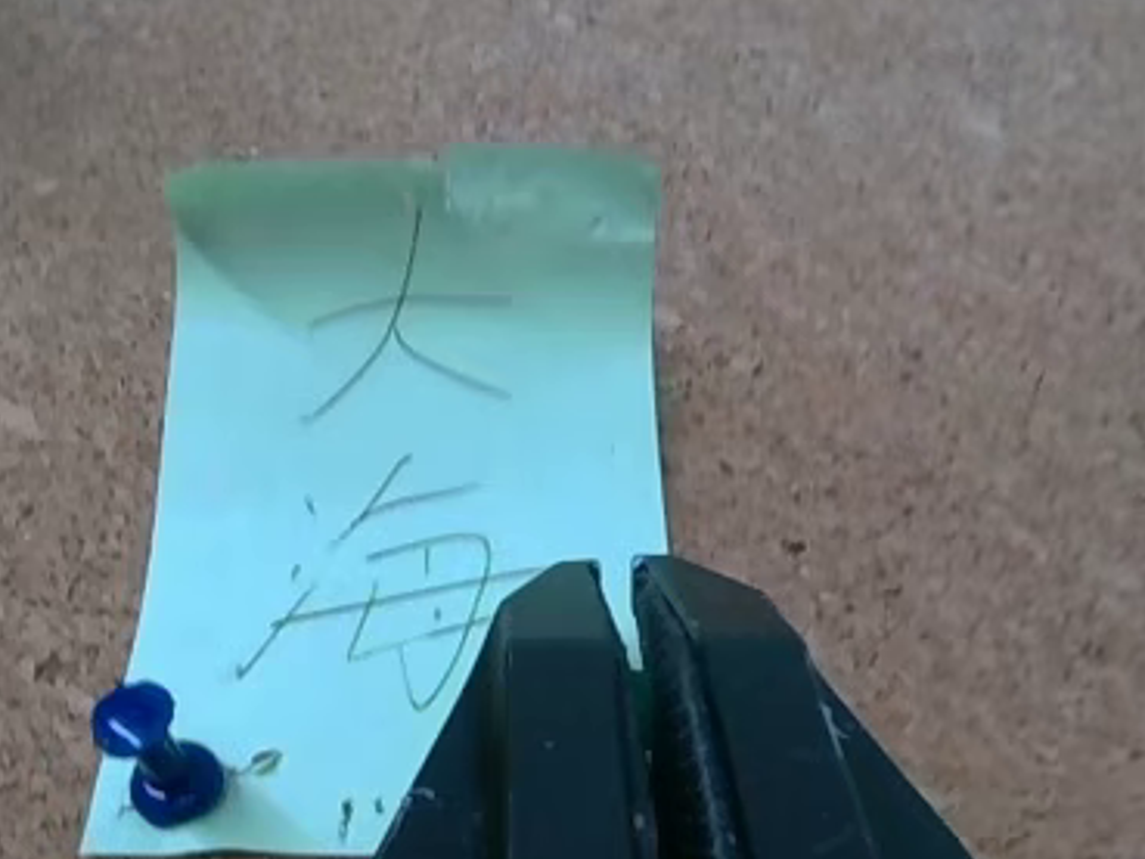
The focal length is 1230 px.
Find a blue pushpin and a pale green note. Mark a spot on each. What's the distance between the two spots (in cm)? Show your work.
Blue pushpin: at (178, 776), depth ≈ 10.1 cm
Pale green note: at (411, 382), depth ≈ 13.4 cm
Offset across the image ≈ 3.9 cm
Depth offset = 13.4 − 10.1 = 3.3 cm
Distance = √(offset across the image² + depth offset²) = √(3.9² + 3.3²) = 5.1 cm
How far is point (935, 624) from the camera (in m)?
0.114
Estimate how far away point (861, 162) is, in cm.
16.5
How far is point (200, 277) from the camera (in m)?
0.140
